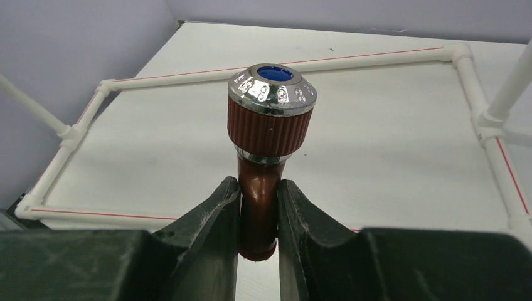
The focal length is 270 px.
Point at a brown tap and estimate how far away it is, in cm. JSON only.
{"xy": [272, 96], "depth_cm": 10.3}
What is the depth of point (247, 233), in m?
0.131
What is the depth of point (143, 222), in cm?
50.7
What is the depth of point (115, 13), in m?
0.749
